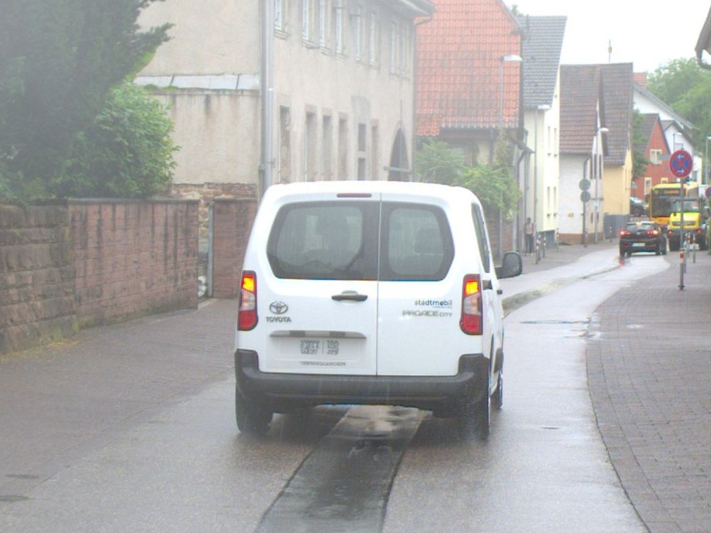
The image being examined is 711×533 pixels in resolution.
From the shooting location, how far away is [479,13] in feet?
260

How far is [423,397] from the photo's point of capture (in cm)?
1603

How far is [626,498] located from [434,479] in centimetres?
123

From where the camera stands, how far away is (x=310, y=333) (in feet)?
53.0

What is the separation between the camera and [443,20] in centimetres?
6614

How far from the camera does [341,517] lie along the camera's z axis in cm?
1606

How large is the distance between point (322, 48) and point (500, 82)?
92.2 feet

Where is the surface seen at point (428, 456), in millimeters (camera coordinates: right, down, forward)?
(483, 1247, 16002)

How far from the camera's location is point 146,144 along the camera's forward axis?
30.6m

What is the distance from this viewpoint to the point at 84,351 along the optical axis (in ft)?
79.5

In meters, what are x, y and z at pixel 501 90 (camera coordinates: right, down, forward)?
(4.63, -5.56, 76.97)

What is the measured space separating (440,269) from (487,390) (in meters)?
0.86

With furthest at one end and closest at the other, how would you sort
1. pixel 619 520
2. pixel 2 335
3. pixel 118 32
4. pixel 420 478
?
1. pixel 118 32
2. pixel 2 335
3. pixel 420 478
4. pixel 619 520

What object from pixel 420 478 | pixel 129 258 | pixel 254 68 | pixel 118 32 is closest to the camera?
pixel 420 478

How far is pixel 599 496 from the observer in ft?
44.9

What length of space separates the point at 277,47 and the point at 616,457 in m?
30.3

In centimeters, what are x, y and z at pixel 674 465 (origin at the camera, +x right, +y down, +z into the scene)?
(202, 125, 1533)

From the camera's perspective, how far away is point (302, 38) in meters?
47.9

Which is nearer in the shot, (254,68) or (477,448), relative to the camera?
(477,448)

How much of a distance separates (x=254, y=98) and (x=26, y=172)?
66.6ft

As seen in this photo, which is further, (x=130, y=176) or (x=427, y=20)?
(x=427, y=20)

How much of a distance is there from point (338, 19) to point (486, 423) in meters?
35.9
